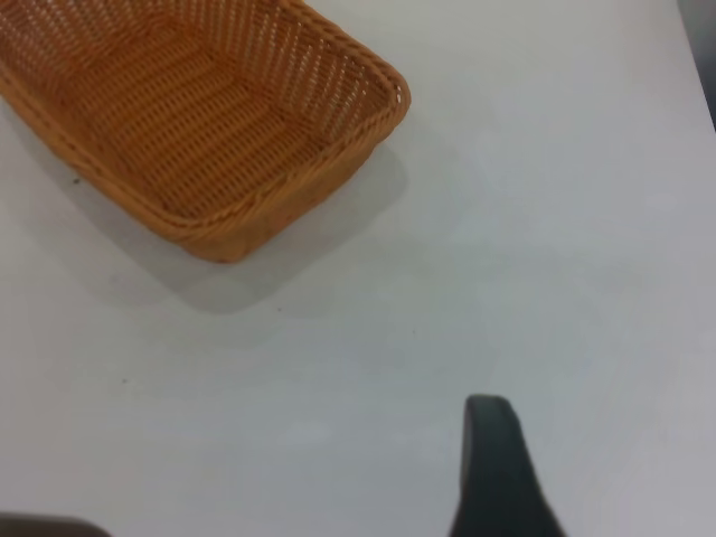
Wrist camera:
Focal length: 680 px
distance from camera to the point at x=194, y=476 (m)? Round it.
It's 0.41 meters away.

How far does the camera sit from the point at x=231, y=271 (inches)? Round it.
About 19 inches.

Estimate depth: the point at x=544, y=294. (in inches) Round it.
Maybe 19 inches.

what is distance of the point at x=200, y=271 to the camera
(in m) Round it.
It's about 0.48 meters away.

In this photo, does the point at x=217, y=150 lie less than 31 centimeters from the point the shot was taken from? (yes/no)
no

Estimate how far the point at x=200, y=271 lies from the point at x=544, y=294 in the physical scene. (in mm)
Around 243 millimeters, point to point.

